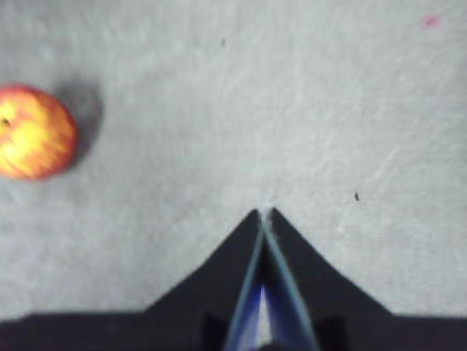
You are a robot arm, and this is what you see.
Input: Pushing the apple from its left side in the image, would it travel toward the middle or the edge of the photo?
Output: the middle
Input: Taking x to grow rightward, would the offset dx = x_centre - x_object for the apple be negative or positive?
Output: positive
